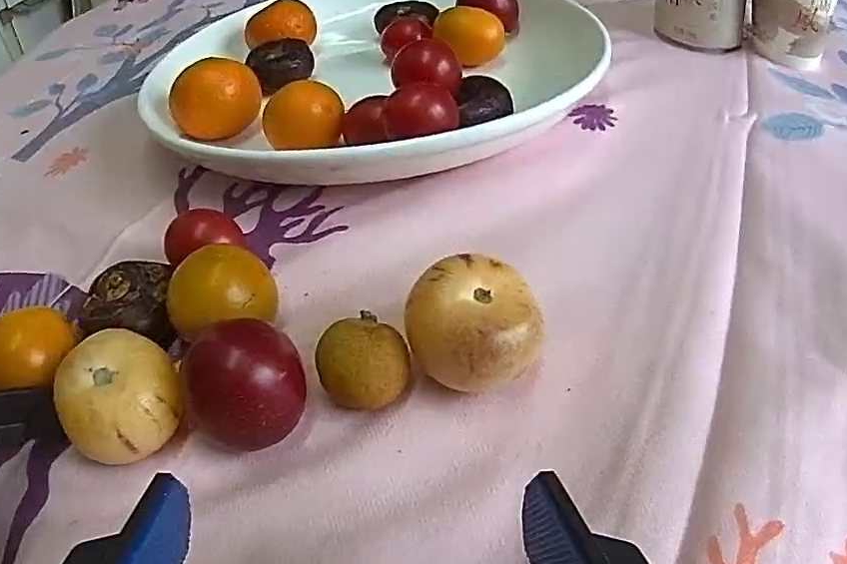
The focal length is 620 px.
Input: Can I get the width of the tan fruit seen at column 363, row 359 (centimeters)? Roughly is fine. Write numbers in words.
Output: three centimetres
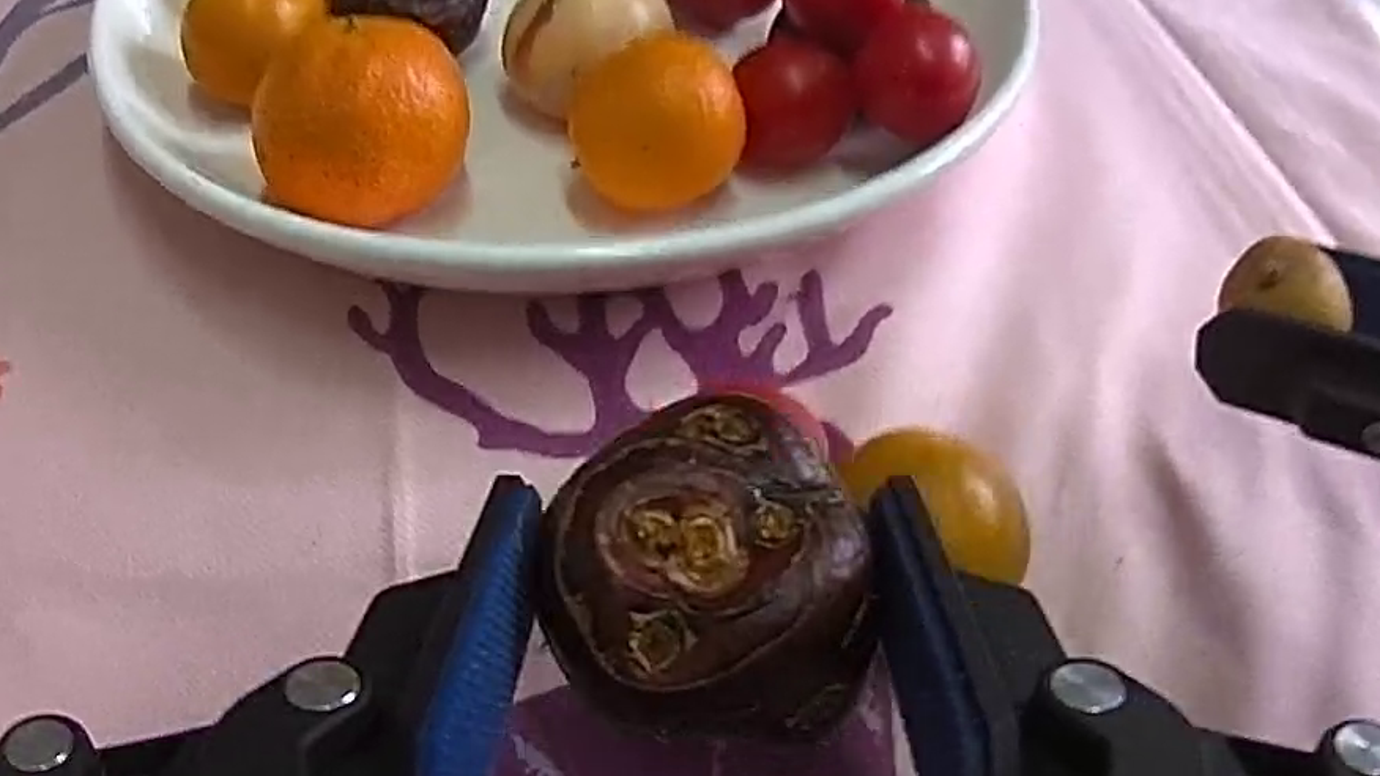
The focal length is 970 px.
Input: Can I get the width of the red tomato-like fruit seen at column 920, row 63 (centimeters)? Roughly is fine. Write numbers in words.
Output: three centimetres
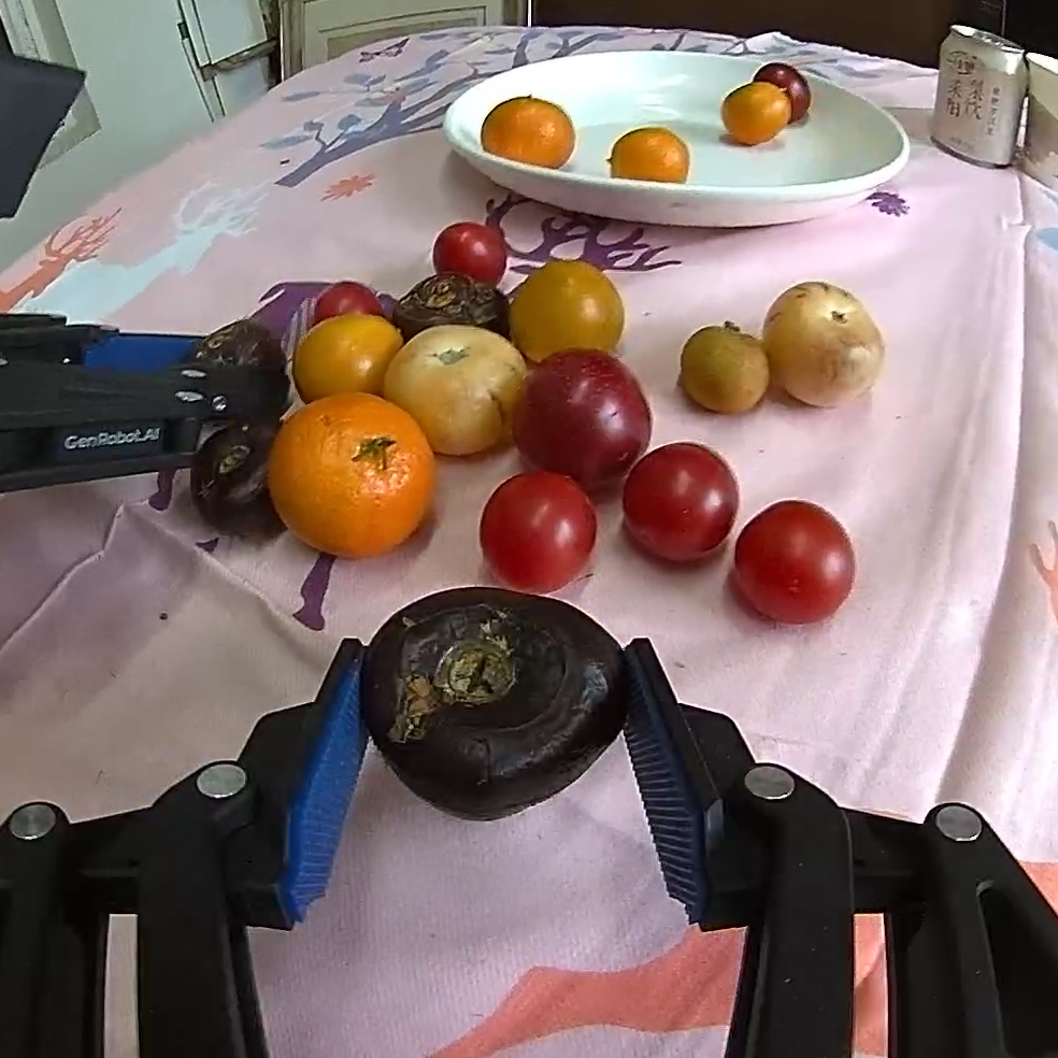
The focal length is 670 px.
Input: Can I get the width of the small orange seen at column 347, row 461 (centimeters)? Roughly is fine. Write numbers in words.
Output: four centimetres
